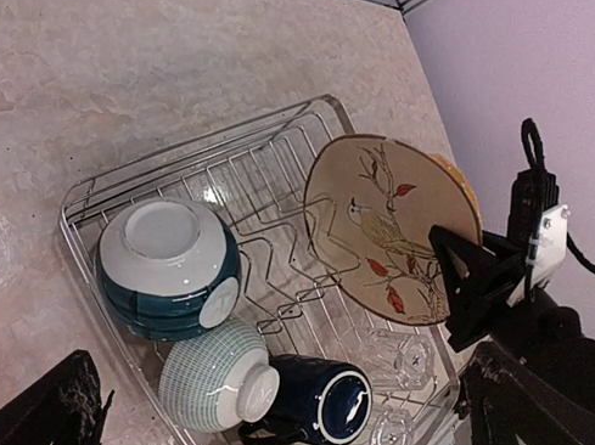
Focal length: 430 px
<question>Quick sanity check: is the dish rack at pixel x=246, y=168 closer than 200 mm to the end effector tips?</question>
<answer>no</answer>
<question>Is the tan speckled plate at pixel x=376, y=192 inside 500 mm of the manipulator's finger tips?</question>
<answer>yes</answer>
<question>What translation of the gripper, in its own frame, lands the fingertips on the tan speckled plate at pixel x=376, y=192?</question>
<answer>right 92 mm, down 108 mm and forward 272 mm</answer>
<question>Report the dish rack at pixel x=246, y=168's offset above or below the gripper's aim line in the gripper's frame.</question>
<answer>down 135 mm</answer>
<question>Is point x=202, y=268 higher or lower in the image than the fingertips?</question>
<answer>higher</answer>
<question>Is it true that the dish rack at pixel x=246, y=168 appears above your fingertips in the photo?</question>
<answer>yes</answer>
